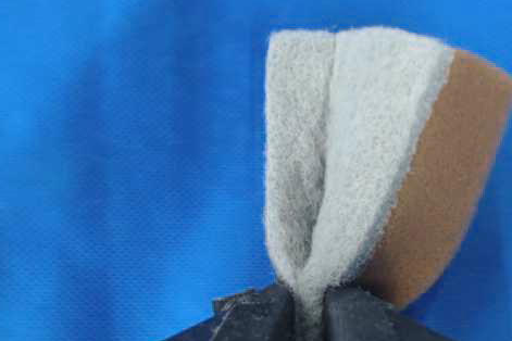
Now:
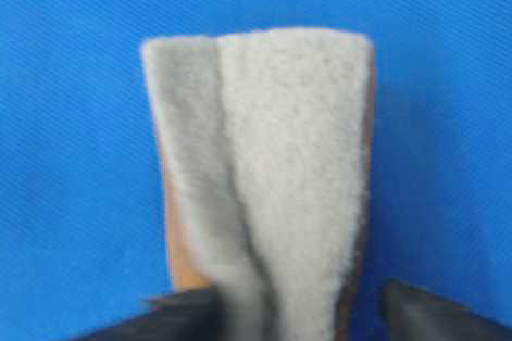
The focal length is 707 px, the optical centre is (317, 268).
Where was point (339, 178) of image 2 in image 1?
moved
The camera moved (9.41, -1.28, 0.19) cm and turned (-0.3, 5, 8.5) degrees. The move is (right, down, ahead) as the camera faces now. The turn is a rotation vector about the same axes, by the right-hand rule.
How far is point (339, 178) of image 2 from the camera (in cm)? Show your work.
Match in image 1: it moved, so can't triangulate
Estimated depth ≈ 15.5 cm
